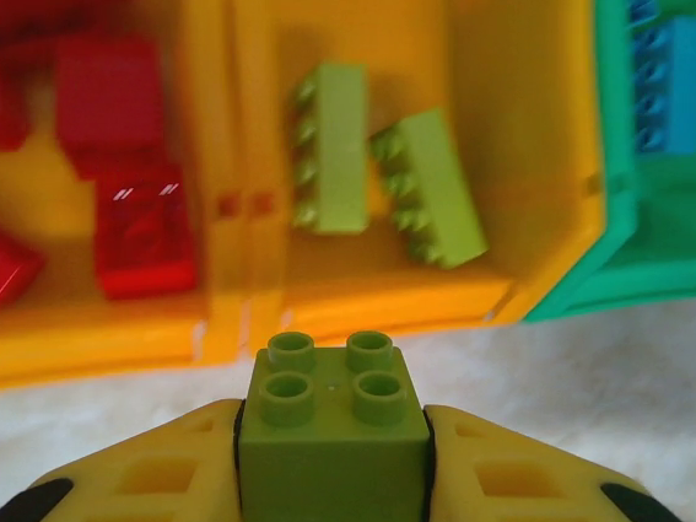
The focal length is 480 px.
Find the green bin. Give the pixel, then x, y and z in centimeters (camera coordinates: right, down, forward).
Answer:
[610, 238], at (9.1, -0.8, 17.0)

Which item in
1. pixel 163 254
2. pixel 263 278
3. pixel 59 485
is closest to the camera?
pixel 59 485

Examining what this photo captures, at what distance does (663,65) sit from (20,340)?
292mm

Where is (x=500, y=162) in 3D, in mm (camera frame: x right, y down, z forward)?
(63, -41, 201)

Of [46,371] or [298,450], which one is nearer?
[298,450]

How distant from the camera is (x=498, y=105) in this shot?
0.198 m

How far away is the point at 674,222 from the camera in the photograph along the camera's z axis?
0.259 m

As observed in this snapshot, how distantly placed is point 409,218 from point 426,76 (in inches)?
2.83

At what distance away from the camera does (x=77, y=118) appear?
14.9 centimetres

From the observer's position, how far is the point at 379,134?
0.666 feet

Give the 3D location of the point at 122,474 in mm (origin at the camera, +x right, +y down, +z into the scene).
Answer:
(-32, 30, 67)

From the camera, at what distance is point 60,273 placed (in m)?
0.185

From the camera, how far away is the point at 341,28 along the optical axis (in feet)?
0.696

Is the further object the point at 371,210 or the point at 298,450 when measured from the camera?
the point at 371,210

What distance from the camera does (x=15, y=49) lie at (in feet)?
0.514

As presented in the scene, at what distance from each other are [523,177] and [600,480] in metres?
0.142

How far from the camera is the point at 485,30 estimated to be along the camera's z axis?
0.201 m

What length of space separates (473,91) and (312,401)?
0.575 ft
